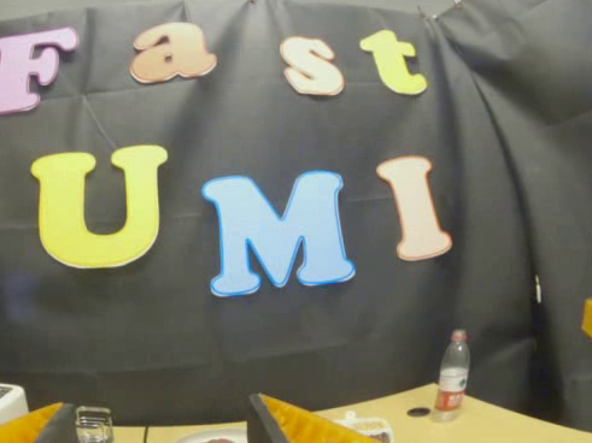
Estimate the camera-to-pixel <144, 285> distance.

873 millimeters.

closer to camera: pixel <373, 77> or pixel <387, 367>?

Pixel <387, 367>.

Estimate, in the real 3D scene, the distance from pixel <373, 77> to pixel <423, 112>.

211 millimeters.

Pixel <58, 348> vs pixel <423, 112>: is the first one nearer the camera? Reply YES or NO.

YES.

